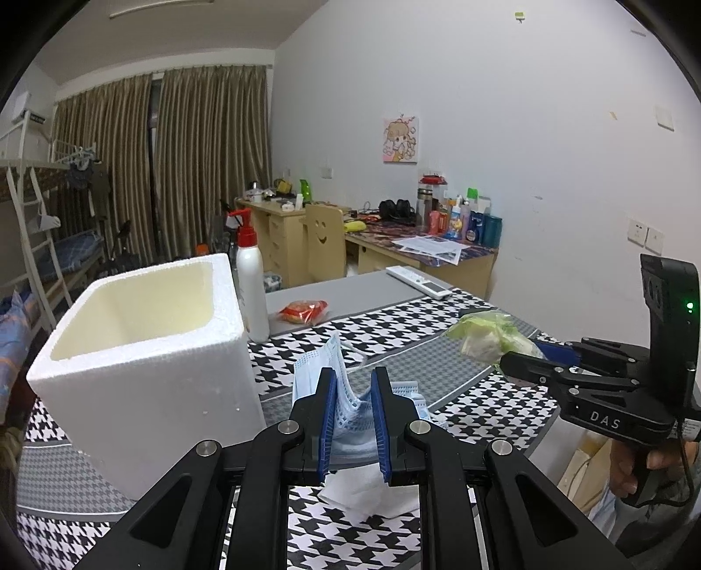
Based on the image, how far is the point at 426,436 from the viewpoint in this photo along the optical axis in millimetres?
69

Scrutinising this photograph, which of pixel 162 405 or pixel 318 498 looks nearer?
pixel 162 405

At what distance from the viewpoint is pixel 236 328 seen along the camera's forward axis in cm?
14.2

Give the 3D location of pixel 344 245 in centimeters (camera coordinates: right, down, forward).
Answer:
(-3.6, -25.8, 115.8)

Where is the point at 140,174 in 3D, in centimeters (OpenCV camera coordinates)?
(-273.2, -168.6, 236.0)

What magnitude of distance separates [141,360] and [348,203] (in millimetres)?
2115

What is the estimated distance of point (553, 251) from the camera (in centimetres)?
90.7

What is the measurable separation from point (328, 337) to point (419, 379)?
16.0cm

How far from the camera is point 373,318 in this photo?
48.7 centimetres

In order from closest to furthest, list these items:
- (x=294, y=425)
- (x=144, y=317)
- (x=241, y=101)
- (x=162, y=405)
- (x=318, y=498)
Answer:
(x=294, y=425), (x=162, y=405), (x=318, y=498), (x=144, y=317), (x=241, y=101)

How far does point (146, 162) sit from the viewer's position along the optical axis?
2.336m

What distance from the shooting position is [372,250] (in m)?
1.049

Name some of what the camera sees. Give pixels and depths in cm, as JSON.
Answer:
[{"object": "white foam box", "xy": [144, 351], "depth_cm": 11.3}]

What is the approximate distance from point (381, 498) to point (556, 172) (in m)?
1.247

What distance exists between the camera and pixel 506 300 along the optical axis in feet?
3.794

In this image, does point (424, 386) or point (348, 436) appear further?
point (424, 386)

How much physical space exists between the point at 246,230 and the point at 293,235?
5.156 ft

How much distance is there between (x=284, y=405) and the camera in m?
0.293
